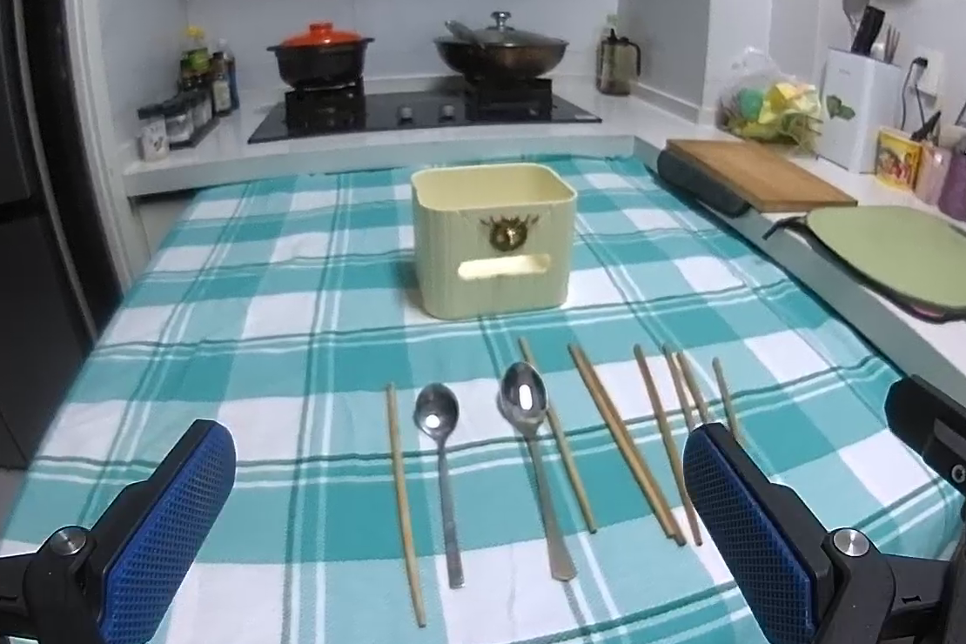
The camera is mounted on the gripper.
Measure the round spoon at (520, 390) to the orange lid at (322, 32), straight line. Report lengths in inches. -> Around 38.9 in.
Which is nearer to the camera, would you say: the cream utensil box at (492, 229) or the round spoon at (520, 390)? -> The round spoon.
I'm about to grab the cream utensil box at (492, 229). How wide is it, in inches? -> Around 6.4 in.
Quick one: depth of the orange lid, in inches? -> Around 43.3 in.
